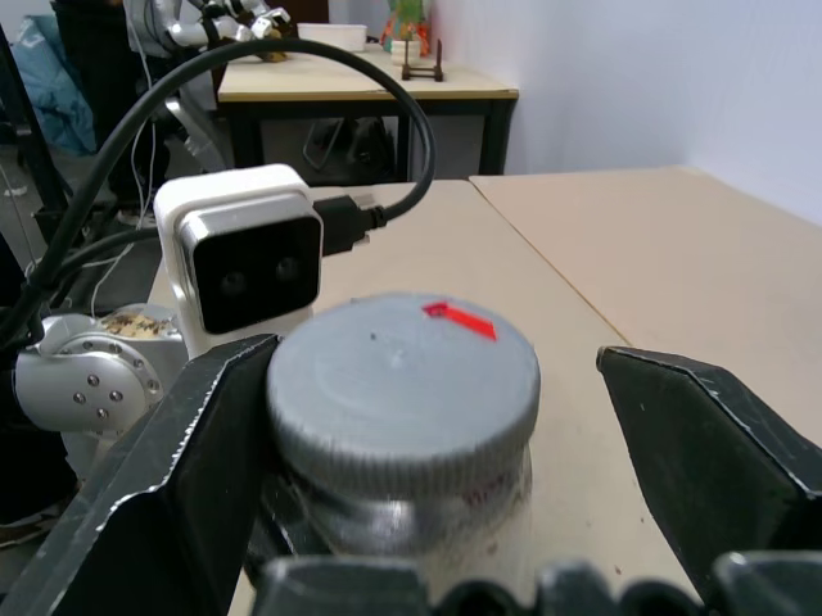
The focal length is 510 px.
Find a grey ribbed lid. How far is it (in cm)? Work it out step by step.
Pixel: (394, 403)
Edges: (267, 396), (538, 396)
Size in the image = 538 - 267 = 271 px
True size ~ 4.5 cm
Distance from the camera = focal length * true size / size in the image = 510 * 4.5 / 271 = 8.5 cm
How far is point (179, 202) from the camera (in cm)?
14.2
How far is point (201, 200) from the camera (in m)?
0.144
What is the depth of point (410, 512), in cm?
7.6
